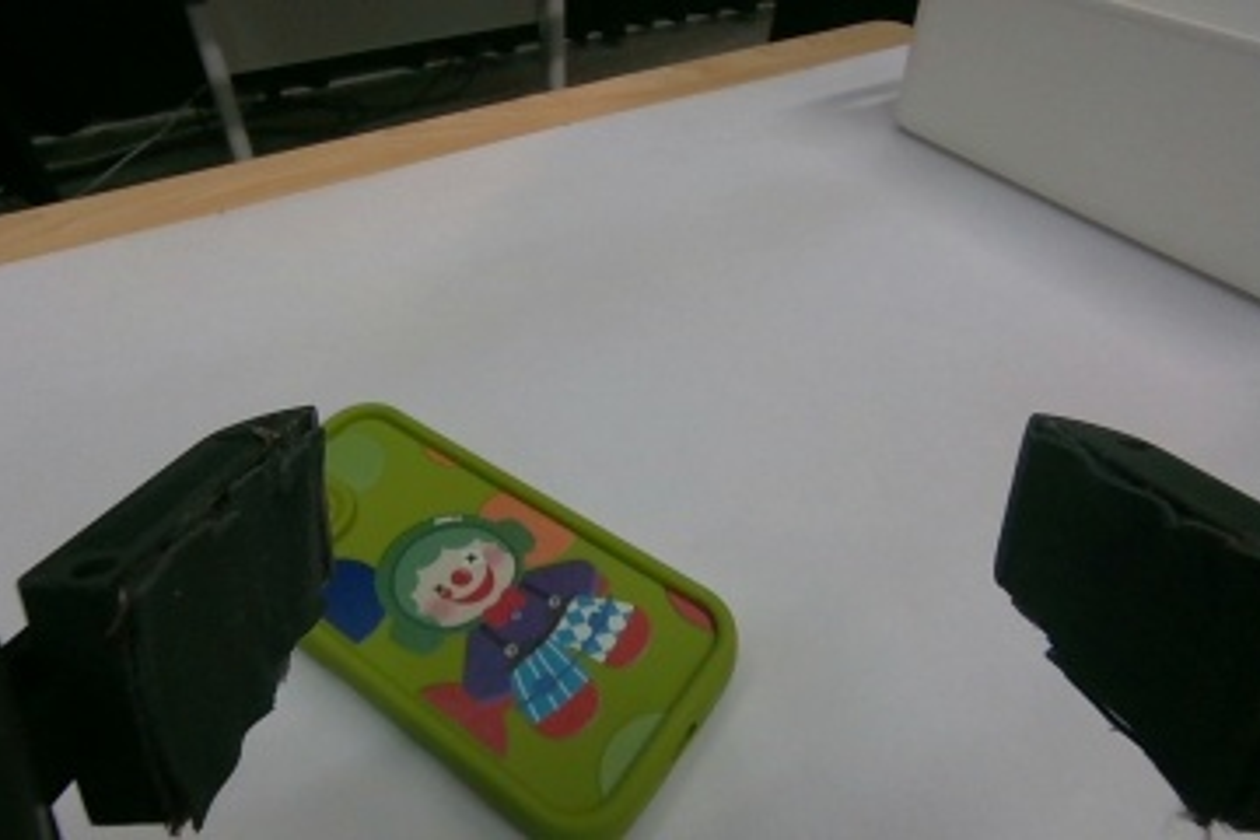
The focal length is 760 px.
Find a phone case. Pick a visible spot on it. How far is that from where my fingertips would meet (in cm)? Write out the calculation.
Where the fingertips would meet: pixel (660, 471), depth ≈ 11.4 cm
Phone case: pixel (526, 638), depth ≈ 19.8 cm
Ahead = object depth - fingertip depth = 19.8 - 11.4 = 8.4 cm
Right of the fingertips ≈ -2.7 cm
Down from the fingertips ≈ 4.9 cm
Total distance = sqrt(ahead^2 + right^2 + down^2) = sqrt(8.4^2 + (-2.7)^2 + 4.9^2) = 10.1 cm
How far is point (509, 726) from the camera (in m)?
0.18
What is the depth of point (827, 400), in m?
0.28
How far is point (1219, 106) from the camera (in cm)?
31.3
